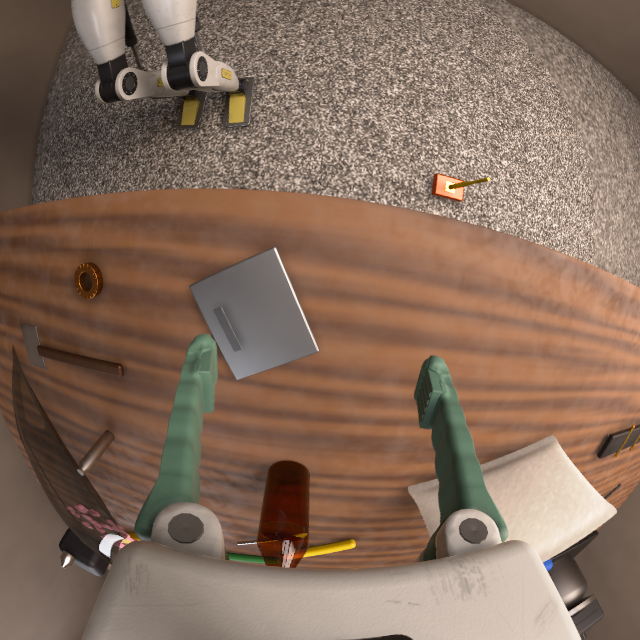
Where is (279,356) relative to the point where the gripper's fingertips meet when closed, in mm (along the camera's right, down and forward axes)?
(-51, 16, 185)

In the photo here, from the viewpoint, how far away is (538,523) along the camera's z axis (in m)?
0.279

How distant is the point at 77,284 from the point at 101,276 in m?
0.046

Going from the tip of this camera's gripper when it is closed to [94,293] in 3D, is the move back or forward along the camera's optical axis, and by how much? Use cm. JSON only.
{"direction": "forward", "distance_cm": 14.4}

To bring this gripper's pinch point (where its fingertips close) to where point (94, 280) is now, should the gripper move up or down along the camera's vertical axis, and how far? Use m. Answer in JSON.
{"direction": "up", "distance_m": 0.085}

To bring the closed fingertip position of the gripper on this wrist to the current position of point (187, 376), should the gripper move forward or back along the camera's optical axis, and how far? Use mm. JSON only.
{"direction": "back", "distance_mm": 48}

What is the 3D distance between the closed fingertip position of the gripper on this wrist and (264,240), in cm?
19.9

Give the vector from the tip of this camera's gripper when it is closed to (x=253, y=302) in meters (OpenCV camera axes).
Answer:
(-0.079, -0.051, 0.162)

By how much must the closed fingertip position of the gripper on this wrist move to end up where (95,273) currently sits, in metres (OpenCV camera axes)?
(-0.307, -0.094, 0.136)

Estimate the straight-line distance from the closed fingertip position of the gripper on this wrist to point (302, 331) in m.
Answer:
0.177

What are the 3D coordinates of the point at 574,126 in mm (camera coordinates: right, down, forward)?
(1338, -1017, 847)

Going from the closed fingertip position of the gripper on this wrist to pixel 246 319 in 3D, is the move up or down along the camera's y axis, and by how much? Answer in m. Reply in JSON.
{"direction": "up", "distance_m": 0.031}

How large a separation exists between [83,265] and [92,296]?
4.6cm

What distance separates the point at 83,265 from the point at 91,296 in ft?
0.151

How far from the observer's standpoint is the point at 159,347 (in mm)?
361

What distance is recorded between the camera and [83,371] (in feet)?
1.230

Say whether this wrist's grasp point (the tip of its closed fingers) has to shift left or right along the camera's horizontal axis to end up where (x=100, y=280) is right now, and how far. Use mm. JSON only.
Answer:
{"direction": "left", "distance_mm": 305}

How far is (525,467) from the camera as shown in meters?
0.390

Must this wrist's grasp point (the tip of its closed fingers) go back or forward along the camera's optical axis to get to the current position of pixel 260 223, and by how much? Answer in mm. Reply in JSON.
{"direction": "forward", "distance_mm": 138}

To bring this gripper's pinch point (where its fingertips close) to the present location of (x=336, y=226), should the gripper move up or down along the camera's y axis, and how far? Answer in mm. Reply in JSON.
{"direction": "up", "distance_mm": 136}
